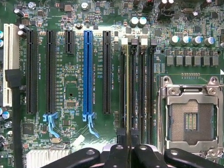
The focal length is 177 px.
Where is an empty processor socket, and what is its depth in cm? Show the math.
Pixel: (191, 121)
Edge pixels: (164, 118), (222, 118)
Size in the image = 222 - 164 = 58 px
Real size ~ 6.9 cm
Depth = focal length * real size / size in the image = 177 * 6.9 / 58 = 21.1 cm
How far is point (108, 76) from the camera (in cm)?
19.5
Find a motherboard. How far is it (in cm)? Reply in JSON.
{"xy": [73, 138], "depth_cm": 19.5}
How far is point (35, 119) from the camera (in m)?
0.194
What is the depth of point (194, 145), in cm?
19.6
